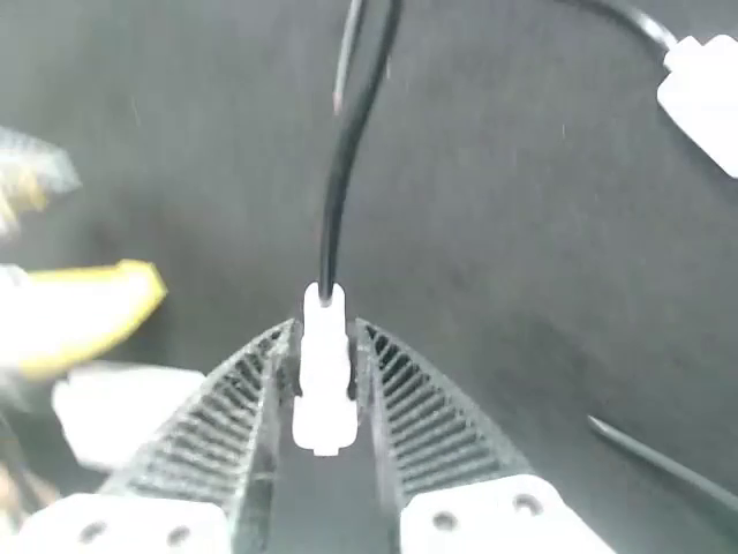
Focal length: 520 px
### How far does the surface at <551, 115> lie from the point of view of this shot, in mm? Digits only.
232

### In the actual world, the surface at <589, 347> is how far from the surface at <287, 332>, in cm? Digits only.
14.5

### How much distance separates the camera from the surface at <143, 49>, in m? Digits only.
0.243

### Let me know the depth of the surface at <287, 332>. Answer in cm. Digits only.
12.8

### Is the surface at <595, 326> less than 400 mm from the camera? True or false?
true

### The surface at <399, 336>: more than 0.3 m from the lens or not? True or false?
false

